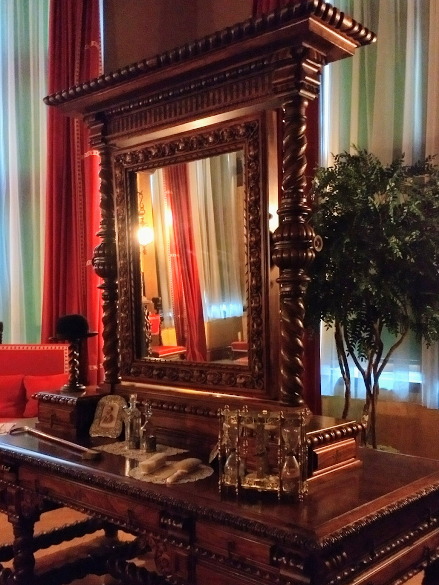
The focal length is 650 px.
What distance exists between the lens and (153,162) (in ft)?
8.31

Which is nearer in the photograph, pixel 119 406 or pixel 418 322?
pixel 119 406

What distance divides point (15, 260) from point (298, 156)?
3.62 meters

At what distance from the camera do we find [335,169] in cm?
330

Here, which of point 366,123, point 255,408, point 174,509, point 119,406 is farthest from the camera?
point 366,123

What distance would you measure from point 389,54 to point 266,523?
315 cm

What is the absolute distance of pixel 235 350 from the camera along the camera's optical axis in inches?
88.1

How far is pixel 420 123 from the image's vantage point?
12.4ft

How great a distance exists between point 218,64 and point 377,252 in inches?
50.9

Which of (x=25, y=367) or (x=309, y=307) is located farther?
(x=25, y=367)

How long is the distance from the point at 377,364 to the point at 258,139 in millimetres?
1617

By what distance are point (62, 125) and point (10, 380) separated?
76.4 inches

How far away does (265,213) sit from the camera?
2.15 metres

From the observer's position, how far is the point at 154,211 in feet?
8.42

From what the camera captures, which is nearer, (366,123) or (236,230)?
(236,230)

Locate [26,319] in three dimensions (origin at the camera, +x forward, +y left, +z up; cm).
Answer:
(514, 154, -22)

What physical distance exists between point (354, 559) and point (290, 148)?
3.91 ft

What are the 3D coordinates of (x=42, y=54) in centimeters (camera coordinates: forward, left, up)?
(509, 136, 183)

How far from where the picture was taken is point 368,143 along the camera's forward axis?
156 inches

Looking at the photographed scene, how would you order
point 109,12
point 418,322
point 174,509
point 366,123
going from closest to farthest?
point 174,509, point 418,322, point 366,123, point 109,12

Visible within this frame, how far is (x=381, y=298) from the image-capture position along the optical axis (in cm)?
306

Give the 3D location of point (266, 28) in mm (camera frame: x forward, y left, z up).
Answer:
(1977, -139, 782)

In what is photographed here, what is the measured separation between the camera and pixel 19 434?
259cm
